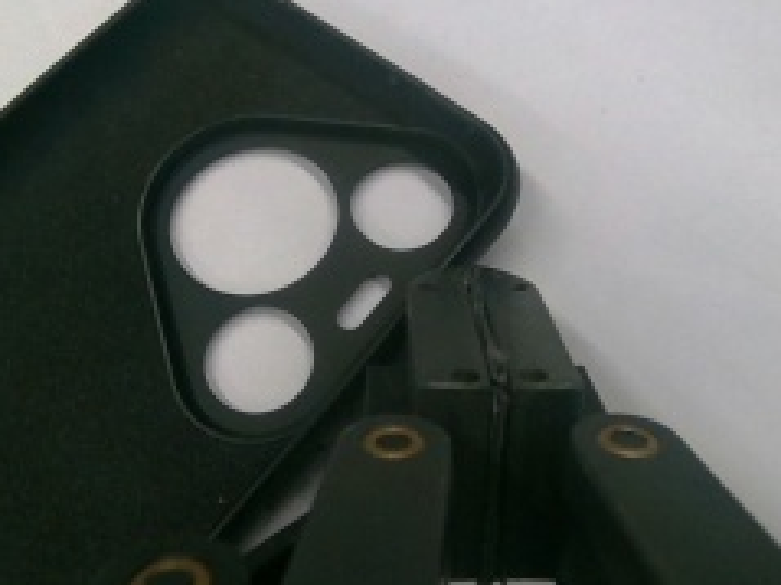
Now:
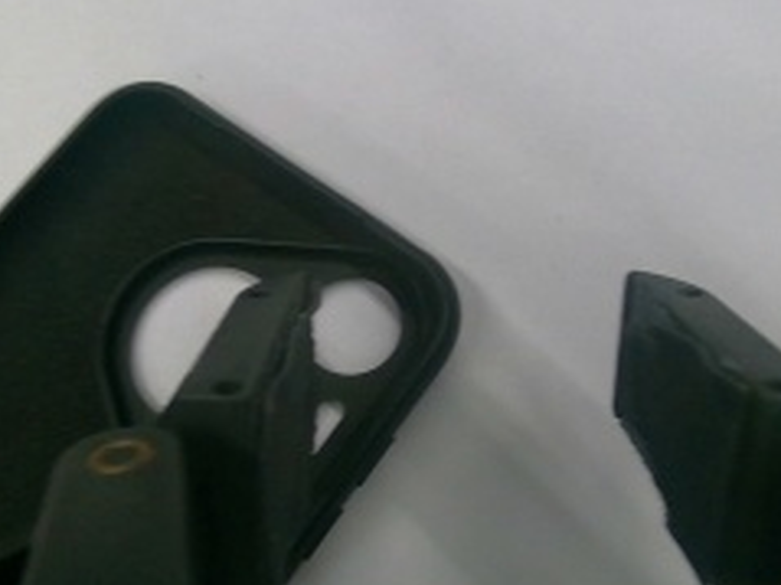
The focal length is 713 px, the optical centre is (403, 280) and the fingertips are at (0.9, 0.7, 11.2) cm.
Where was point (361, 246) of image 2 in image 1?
[418, 127]
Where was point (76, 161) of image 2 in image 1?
[128, 34]
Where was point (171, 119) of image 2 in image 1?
out of view
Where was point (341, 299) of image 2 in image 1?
[392, 181]
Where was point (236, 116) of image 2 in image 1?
[296, 0]
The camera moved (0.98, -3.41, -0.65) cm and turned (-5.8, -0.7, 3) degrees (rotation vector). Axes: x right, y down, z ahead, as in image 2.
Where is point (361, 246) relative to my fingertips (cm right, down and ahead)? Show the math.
Match in image 1: (418, 127)
Lens distortion: small
With the camera's turn undone = (418, 127) rotated by (5.8, 0.7, -3) degrees = (417, 49)
Shift in y = 49 − 246 = -197 px
Pixels from centre = 49 − 280 = -231 px
Depth = (focal length × move down − pixels from centre × move ahead) ÷ shift = (713 × (-3.41) − (-231) × (-0.65)) ÷ (-197) = (-2431.33 − 150.15) ÷ (-197) = -2581.48 ÷ (-197) = 13.1 cm
Right of the camera = (x − centre x) × depth ÷ focal length = (361 − 403) × 13.1 ÷ 713 = -0.8 cm
Down from the camera = (y − centre y) × depth ÷ focal length = (246 − 280) × 13.1 ÷ 713 = -0.6 cm
From the fingertips = (right, down, depth) − fingertips = (-0.8, -0.6, 13.1) − (0.9, 0.7, 11.2) = (-1.7, -1.3, 1.9) cm
Would closing now pinch that exact spot? no
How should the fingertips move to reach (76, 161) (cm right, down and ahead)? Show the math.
Match in image 1: (128, 34)
Lens distortion: small
With the camera's turn undone = (128, 34) rotated by (5.8, 0.7, -3) degrees = (112, -33)
Shift in y = -33 − 161 = -194 px
Pixels from centre = -33 − 280 = -313 px
Depth = (focal length × move down − pixels from centre × move ahead) ÷ shift = (713 × (-3.41) − (-313) × (-0.65)) ÷ (-194) = (-2431.33 − 203.45) ÷ (-194) = -2634.78 ÷ (-194) = 13.6 cm
Right of the camera = (x − centre x) × depth ÷ focal length = (76 − 403) × 13.6 ÷ 713 = -6.2 cm
Down from the camera = (y − centre y) × depth ÷ focal length = (161 − 280) × 13.6 ÷ 713 = -2.3 cm
From the fingertips = (right, down, depth) − fingertips = (-6.2, -2.3, 13.6) − (0.9, 0.7, 11.2) = (-7.1, -3.0, 2.4) cm
Would closing now pinch that exact spot? no
